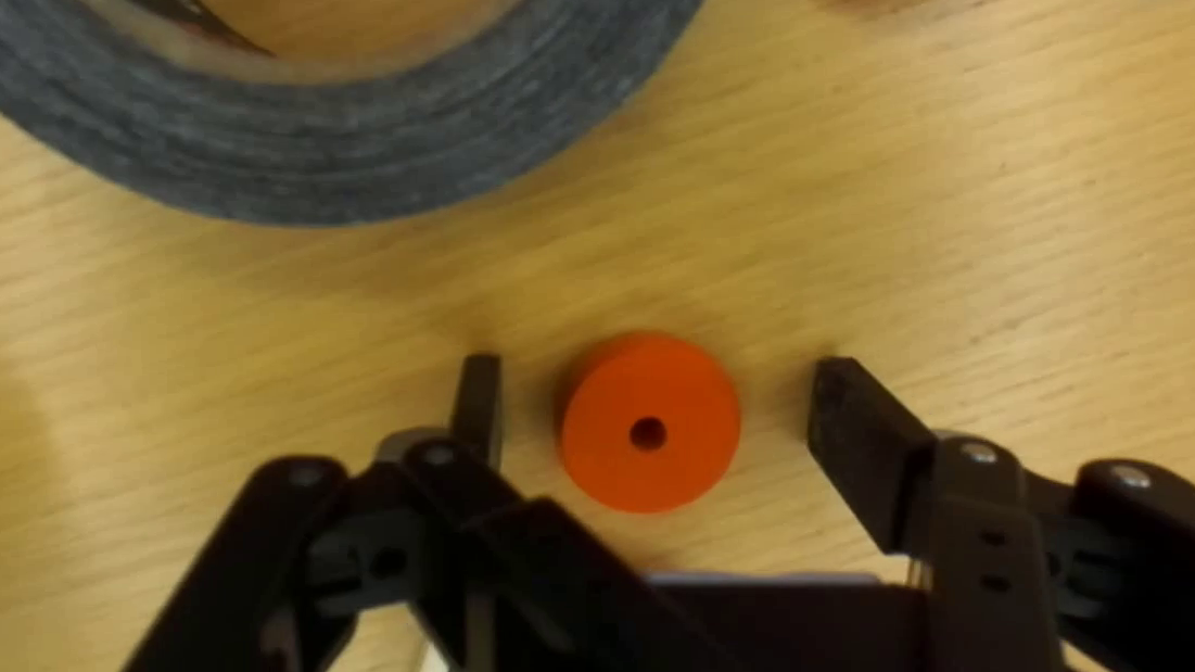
open gripper how much for the orange token? Tell me briefly.
Just about 0.037 m.
distance camera the black tape roll
Answer in a sentence.
I'd estimate 0.107 m.
